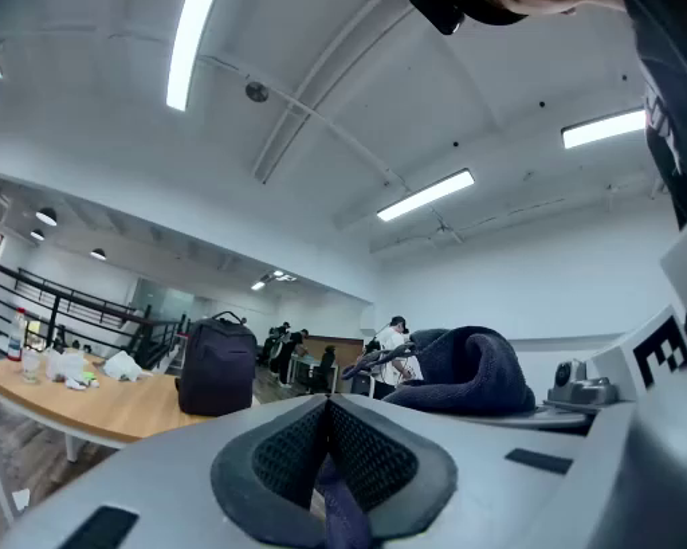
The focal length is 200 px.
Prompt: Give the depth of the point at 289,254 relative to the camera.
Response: 10.3 ft.

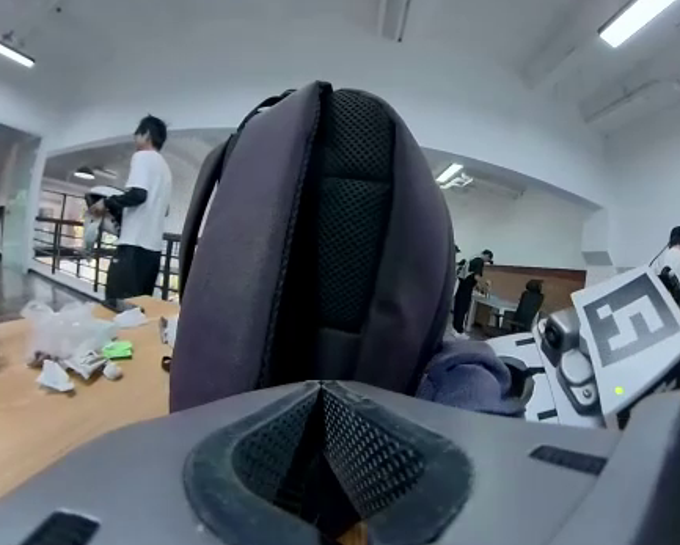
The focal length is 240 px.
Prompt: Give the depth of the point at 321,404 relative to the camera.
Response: 0.3 ft.

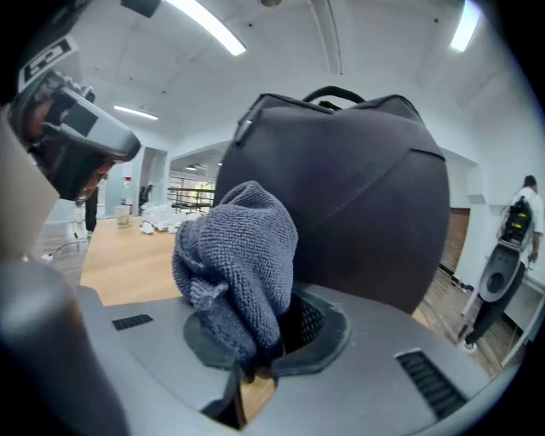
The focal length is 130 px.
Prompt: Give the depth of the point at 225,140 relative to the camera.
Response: 8.9 ft.

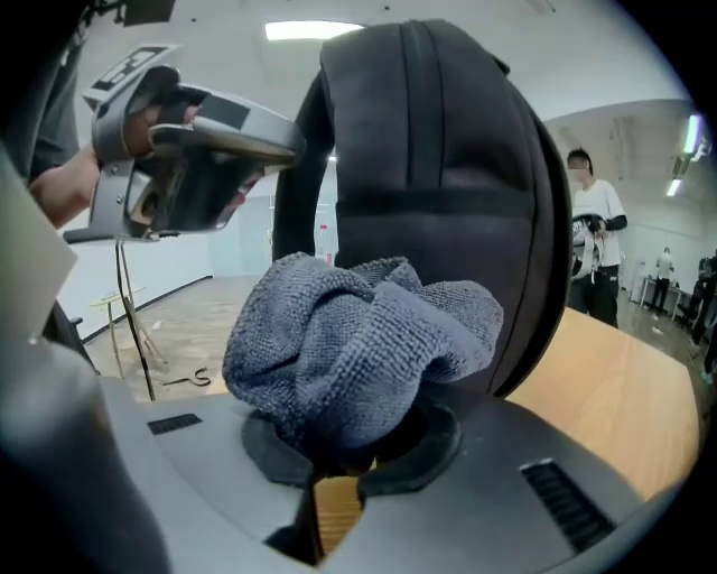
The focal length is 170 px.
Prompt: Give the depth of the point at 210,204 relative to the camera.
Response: 0.3 ft.

